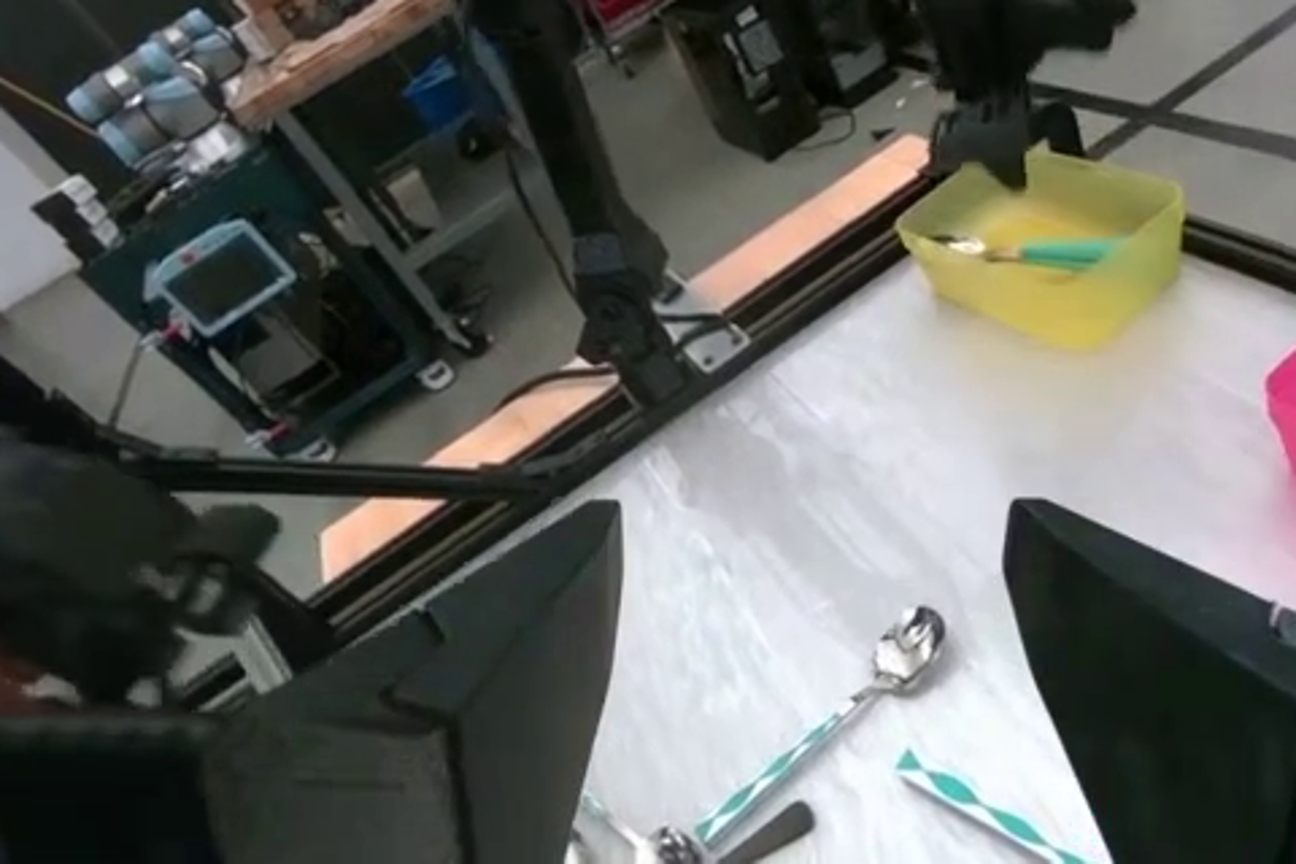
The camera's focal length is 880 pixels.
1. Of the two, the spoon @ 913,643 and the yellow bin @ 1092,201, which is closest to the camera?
The spoon
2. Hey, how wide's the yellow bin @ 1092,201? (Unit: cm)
20.5 cm
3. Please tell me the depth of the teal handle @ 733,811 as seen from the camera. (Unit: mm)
463 mm
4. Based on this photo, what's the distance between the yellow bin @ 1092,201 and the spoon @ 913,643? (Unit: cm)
38.2 cm
